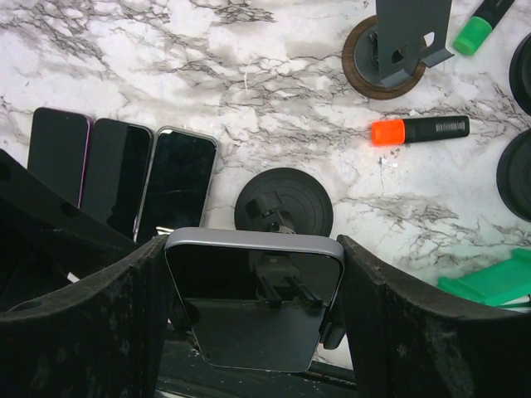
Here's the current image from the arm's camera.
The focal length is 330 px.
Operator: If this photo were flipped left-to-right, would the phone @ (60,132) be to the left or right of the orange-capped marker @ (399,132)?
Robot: right
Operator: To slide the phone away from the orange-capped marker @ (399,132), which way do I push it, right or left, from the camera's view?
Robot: left
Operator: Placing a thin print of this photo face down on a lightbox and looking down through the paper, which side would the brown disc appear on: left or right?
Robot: left
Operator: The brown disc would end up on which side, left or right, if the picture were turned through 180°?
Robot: left
